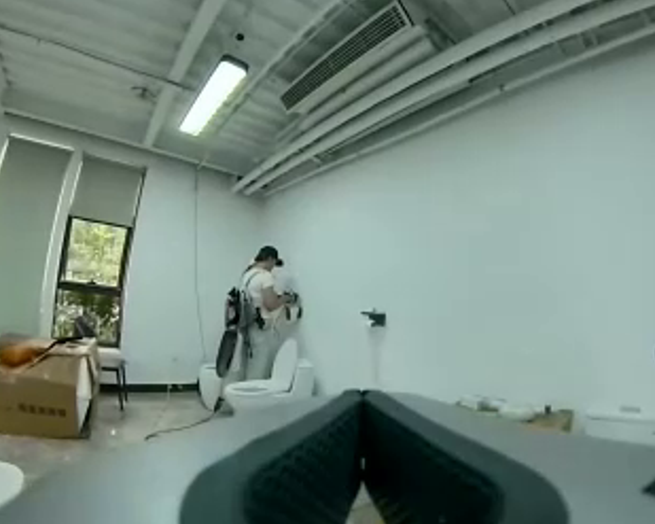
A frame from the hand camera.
viewer distance to the spot at (340, 102): 2.13 m
the spot at (418, 270) depth from viewpoint: 2.10 m
range the spot at (340, 102) to the spot at (547, 219): 1.58 m
the spot at (208, 153)-the spot at (622, 361) closer to camera: the spot at (622, 361)
depth separation the spot at (547, 219) to the spot at (348, 374): 1.07 m
depth to the spot at (310, 113): 2.38 m
